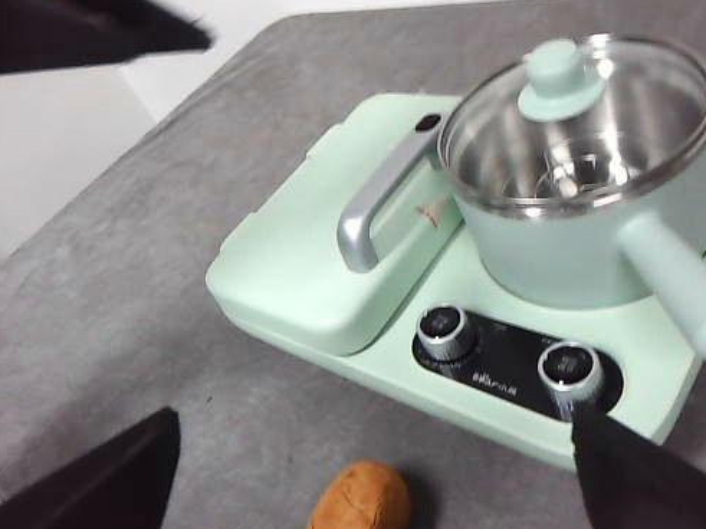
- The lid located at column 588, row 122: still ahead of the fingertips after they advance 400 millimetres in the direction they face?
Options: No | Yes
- No
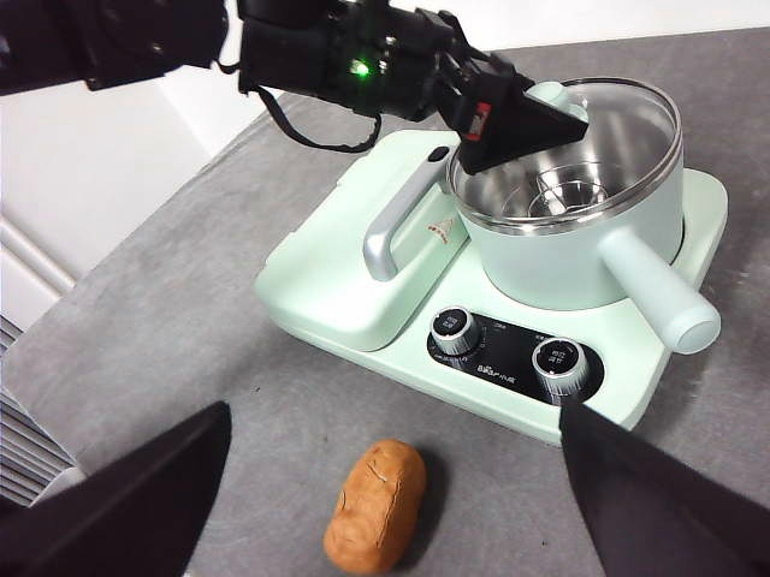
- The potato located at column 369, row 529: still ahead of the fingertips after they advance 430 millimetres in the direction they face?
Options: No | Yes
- No
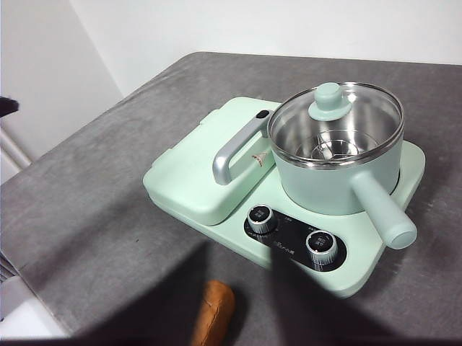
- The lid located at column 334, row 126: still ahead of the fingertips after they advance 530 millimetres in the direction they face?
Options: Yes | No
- No
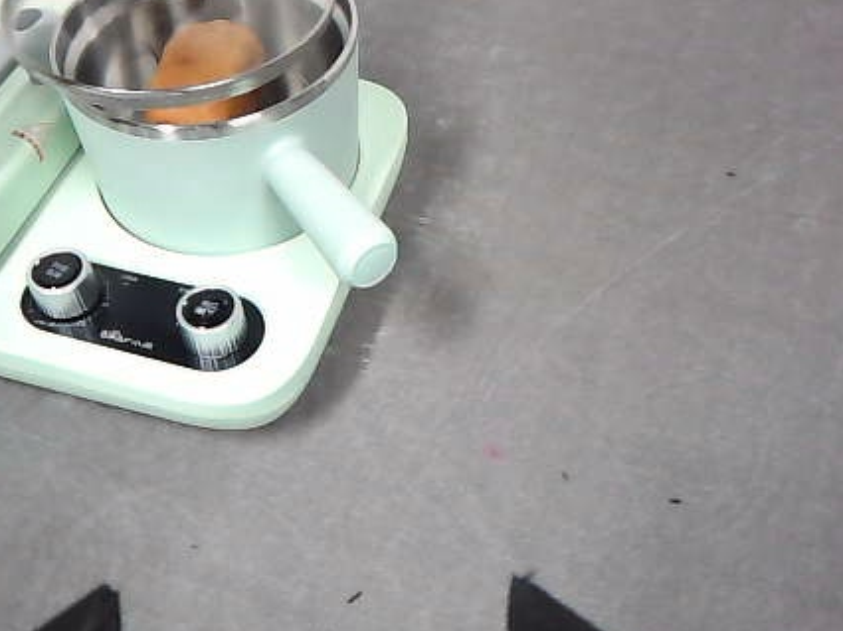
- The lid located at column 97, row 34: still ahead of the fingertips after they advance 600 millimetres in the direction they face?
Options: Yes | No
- No
